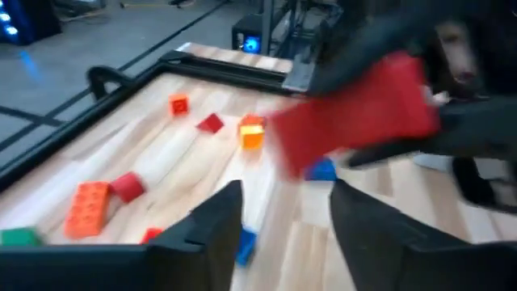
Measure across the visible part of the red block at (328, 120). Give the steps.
Physical size ≈ 6.3 cm
Opposite edges: (270, 140), (424, 89)
Size in the image = √((424 - 270)² + (140 - 89)²) = 162 px
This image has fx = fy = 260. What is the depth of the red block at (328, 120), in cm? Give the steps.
Distance from the camera = focal length × physical size / size in the image = 260 × 6.3 / 162 = 10.1 cm
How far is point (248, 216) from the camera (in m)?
0.328
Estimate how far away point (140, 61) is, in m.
2.706
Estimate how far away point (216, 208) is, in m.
0.079
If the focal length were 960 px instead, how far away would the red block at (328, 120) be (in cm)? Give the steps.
Distance from the camera = focal length × physical size / size in the image = 960 × 6.3 / 162 = 37.3 cm
